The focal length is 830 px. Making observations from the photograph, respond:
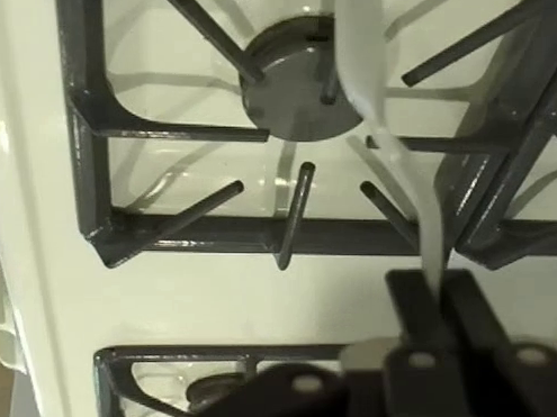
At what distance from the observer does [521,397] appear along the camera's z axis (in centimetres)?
11.7

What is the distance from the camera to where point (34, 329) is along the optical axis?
582mm

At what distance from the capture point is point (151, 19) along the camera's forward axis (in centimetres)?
38.3

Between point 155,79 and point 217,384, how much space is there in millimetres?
335

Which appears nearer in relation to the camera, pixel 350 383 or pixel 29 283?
pixel 350 383

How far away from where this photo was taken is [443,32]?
0.407 meters

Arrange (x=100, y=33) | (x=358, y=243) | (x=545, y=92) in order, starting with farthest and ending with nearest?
(x=358, y=243) → (x=545, y=92) → (x=100, y=33)

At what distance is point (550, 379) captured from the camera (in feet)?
0.398

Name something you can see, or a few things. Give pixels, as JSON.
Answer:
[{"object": "white spoon", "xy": [360, 24]}]

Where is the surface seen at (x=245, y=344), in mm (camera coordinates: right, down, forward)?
(-25, 105, 635)

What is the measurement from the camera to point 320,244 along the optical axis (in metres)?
0.504

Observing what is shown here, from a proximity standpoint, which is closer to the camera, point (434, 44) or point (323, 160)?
point (434, 44)

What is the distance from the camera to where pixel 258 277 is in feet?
1.797

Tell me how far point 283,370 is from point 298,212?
32.6 cm

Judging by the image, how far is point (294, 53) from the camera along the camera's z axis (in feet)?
1.248

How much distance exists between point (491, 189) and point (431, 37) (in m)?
0.105

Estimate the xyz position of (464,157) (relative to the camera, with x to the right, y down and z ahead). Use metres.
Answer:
(0.104, -0.028, 0.460)

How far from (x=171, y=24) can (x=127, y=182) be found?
0.113 m
